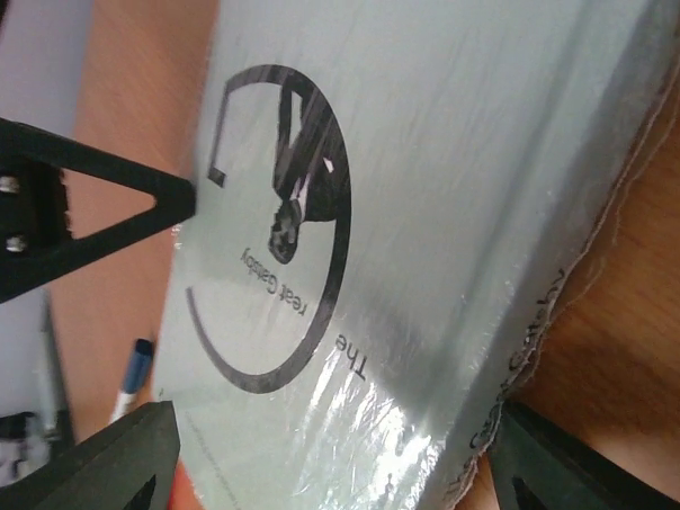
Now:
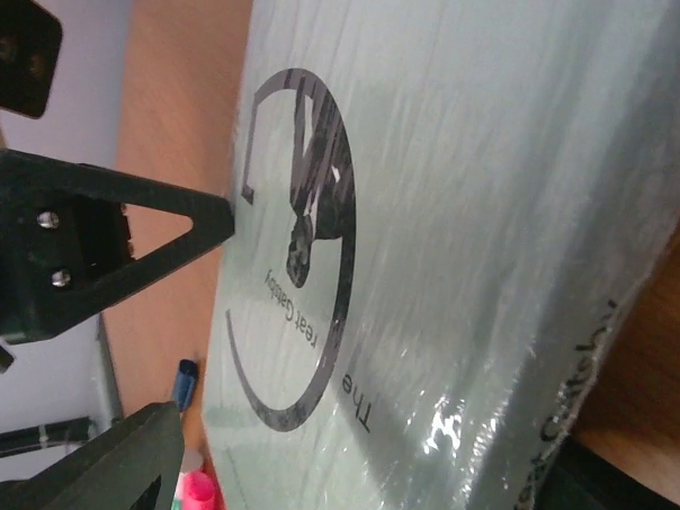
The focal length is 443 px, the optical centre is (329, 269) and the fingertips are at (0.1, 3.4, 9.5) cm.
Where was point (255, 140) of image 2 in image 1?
[226, 125]
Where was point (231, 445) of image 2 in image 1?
[194, 414]
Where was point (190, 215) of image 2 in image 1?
[153, 193]
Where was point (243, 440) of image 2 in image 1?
[211, 408]
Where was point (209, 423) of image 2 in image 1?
[165, 396]
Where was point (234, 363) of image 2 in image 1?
[199, 337]
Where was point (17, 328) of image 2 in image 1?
out of view
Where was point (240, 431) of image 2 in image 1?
[207, 400]
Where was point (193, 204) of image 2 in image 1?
[157, 182]
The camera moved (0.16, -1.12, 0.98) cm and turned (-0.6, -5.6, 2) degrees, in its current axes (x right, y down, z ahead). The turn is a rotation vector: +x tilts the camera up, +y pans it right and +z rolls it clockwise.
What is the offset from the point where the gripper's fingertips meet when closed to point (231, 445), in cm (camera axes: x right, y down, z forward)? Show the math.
Match in image 1: (194, 414)
Lens distortion: small
Without the rotation = (194, 414) rotated by (0.6, 5.6, -2) degrees = (245, 409)
Disparity in y = 409 - 445 = -36 px
Pixels from centre = 409 - 269 = 140 px
Depth = (focal length × move down - pixels from centre × move ahead) / disparity = (443 × (-1.12) - 140 × 0.98) / (-36) = (-496.16 - 137.2) / (-36) = -633.36 / (-36) = 17.6 cm
Right of the camera = (x - centre x) × depth / focal length = (231 - 329) × 17.6 / 443 = -3.9 cm
Down from the camera = (y - centre y) × depth / focal length = (445 - 269) × 17.6 / 443 = 7.0 cm
From the fingertips = (right, down, depth) - fingertips = (-3.9, 7.0, 17.6) - (0.1, 3.4, 9.5) = (-4.0, 3.6, 8.1) cm
Between the fingers? no
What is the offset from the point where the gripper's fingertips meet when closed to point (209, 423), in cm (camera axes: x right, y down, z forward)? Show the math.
Match in image 1: (165, 396)
Lens distortion: small
Without the rotation = (165, 396) rotated by (0.6, 5.6, -2) degrees = (217, 392)
Disparity in y = 392 - 423 = -31 px
Pixels from centre = 392 - 269 = 123 px
Depth = (focal length × move down - pixels from centre × move ahead) / disparity = (443 × (-1.12) - 123 × 0.98) / (-31) = (-496.16 - 120.54) / (-31) = -616.7 / (-31) = 19.9 cm
Right of the camera = (x - centre x) × depth / focal length = (209 - 329) × 19.9 / 443 = -5.4 cm
Down from the camera = (y - centre y) × depth / focal length = (423 - 269) × 19.9 / 443 = 6.9 cm
From the fingertips = (right, down, depth) - fingertips = (-5.4, 6.9, 19.9) - (0.1, 3.4, 9.5) = (-5.5, 3.5, 10.4) cm
Between the fingers? no
